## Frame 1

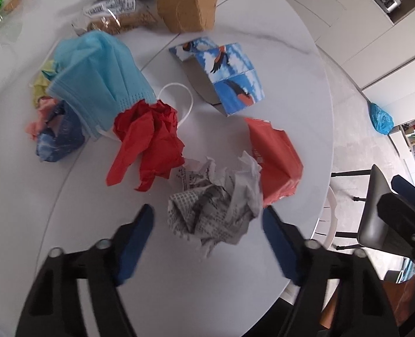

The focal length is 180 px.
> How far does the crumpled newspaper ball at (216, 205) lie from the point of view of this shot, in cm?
around 10.0 cm
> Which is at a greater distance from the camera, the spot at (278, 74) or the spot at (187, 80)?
the spot at (278, 74)
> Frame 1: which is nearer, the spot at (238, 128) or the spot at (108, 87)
the spot at (108, 87)
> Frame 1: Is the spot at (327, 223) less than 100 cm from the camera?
yes
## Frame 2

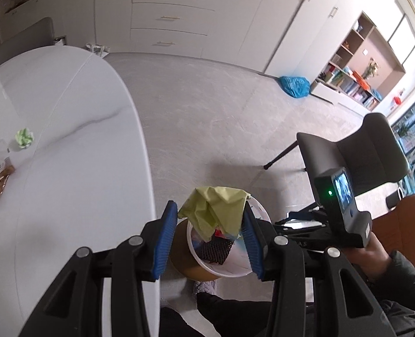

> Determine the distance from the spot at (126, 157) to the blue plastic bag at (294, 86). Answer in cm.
around 219.9 cm
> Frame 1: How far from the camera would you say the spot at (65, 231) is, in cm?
around 11.4 cm
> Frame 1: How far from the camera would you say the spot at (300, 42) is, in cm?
around 21.0 cm
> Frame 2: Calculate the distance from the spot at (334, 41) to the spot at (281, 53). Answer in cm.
around 75.2 cm
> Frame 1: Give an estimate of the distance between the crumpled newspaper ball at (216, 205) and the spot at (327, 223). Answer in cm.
around 54.2 cm
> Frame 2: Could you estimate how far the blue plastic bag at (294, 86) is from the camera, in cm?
around 183.7 cm
